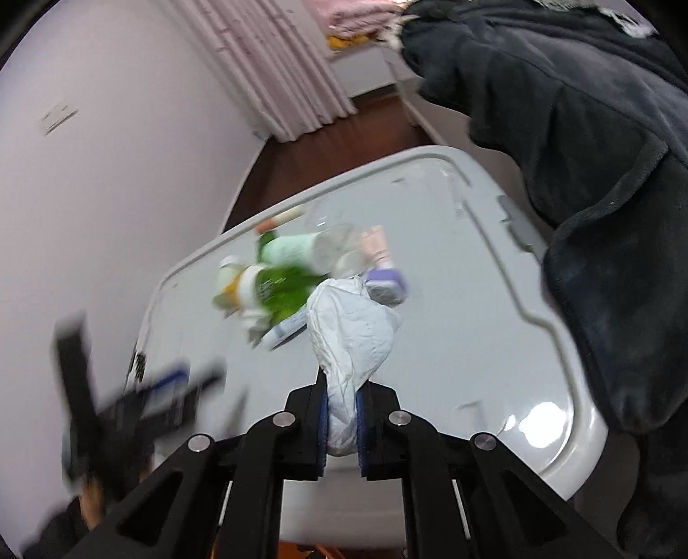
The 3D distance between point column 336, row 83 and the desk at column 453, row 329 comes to 71 in.
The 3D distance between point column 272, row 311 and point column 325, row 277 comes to 3 in.
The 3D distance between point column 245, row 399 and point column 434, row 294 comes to 8 in.
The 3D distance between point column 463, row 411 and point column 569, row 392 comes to 3 in.
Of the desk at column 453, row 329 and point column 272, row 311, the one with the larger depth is point column 272, row 311.
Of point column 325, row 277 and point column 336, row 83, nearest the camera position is point column 325, row 277.
